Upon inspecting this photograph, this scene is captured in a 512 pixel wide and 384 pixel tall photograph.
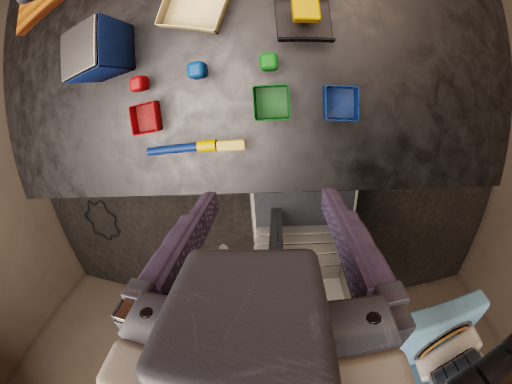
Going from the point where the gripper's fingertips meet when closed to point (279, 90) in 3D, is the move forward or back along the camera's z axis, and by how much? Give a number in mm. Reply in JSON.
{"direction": "forward", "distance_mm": 234}

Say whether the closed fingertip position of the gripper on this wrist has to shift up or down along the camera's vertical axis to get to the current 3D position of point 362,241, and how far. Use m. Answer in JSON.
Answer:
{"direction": "down", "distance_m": 0.018}

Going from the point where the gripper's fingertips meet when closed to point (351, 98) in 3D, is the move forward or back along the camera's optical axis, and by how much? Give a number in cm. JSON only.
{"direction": "forward", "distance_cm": 22.4}

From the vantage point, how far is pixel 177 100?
1.402 ft

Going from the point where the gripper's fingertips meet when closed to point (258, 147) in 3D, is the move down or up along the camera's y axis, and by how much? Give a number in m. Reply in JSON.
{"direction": "up", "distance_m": 0.100}

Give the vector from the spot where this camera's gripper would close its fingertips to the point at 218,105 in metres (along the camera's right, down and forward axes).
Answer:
(-0.088, -0.185, 0.259)

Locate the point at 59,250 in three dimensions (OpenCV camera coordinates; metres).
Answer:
(-2.091, 0.623, 1.615)

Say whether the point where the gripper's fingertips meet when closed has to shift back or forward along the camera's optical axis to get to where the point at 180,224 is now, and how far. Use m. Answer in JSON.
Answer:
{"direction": "back", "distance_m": 0.044}

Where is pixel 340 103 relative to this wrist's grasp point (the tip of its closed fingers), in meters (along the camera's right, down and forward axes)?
(0.162, -0.186, 0.232)

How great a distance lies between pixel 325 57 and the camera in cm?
36.7

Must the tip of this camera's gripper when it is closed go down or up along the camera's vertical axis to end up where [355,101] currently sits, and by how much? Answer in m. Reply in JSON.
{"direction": "up", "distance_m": 0.188}

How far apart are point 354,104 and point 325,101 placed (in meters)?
0.071

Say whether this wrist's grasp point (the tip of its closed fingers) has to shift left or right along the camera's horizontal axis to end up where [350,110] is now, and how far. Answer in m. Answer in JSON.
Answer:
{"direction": "right", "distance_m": 0.185}

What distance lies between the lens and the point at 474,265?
4.172ft

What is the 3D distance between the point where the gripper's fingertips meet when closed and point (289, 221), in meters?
0.991

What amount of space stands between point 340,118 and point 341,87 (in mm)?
65

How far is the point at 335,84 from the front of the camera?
388 millimetres

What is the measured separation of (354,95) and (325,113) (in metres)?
0.080

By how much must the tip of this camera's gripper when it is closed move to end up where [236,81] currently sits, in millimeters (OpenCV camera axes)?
(-49, -229, 236)

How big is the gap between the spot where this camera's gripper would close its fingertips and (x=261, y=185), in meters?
0.325
